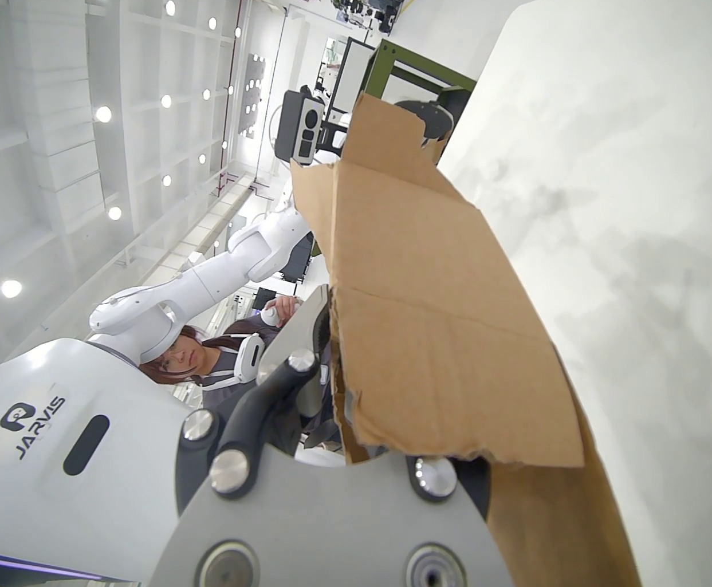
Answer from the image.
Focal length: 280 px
Query: Please tell me the depth of point (497, 342) as seen from the camera. I need it in m. Answer in JSON.
Result: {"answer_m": 0.09}
Query: What is the depth value of point (62, 64)? I need it in m. Answer in JSON.
Result: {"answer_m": 2.84}
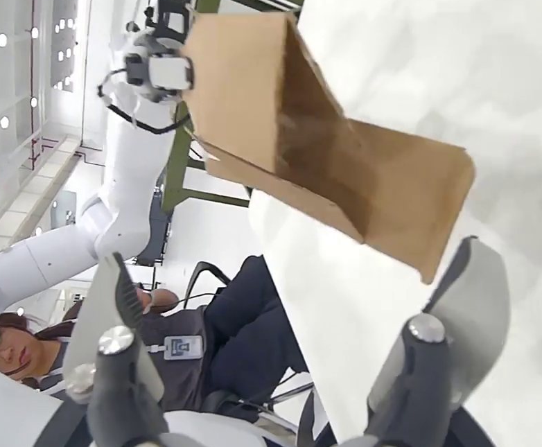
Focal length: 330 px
Query: Please tell me the depth of point (317, 287) as seen from the camera. I need it in m. Answer in JSON.
Result: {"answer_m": 0.47}
Query: What is the depth value of point (64, 123)? I need it in m. Answer in JSON.
Result: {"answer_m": 6.46}
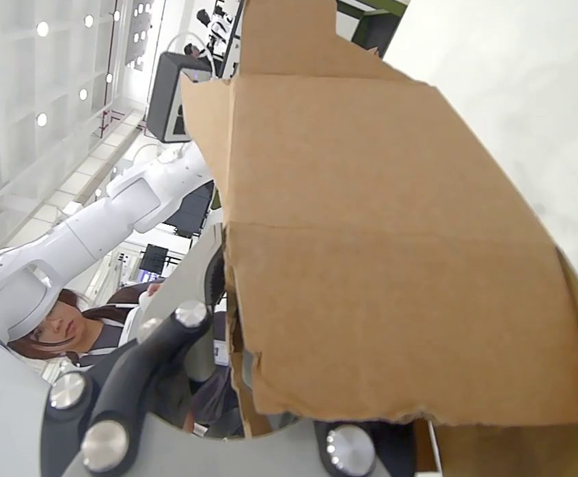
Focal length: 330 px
Query: Please tell me the depth of point (555, 190) as seen from the camera. I need it in m. Answer in JSON.
Result: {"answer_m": 0.26}
Query: What is the depth value of point (422, 175)? I need it in m. Answer in JSON.
Result: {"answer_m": 0.10}
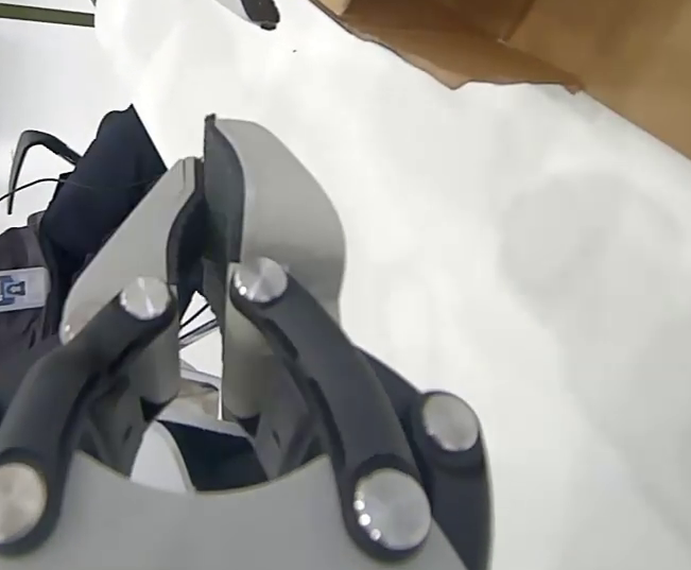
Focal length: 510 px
Query: Please tell me the depth of point (312, 221) as seen from the camera. I need it in m. Answer in JSON.
Result: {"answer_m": 0.09}
Query: What is the depth value of point (176, 41)? I need it in m. Answer in JSON.
Result: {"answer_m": 0.39}
